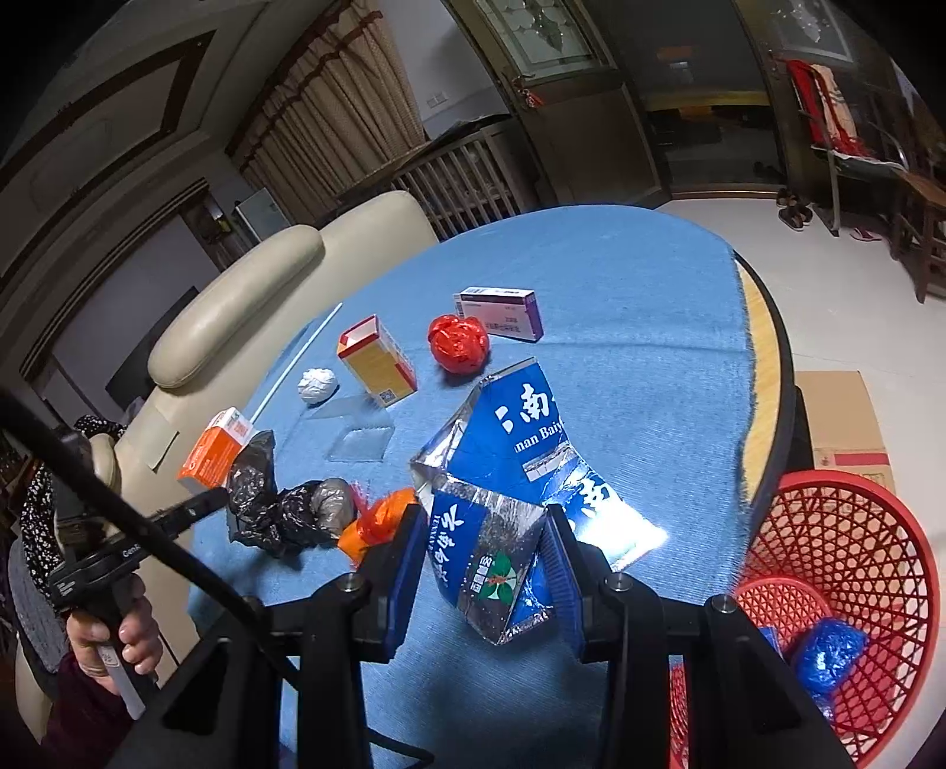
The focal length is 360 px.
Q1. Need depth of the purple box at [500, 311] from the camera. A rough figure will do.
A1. About 34 cm

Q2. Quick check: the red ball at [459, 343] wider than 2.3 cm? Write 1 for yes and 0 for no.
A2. 1

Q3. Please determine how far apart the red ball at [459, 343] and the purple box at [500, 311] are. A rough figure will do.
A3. About 6 cm

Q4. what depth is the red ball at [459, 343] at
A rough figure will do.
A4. About 32 cm

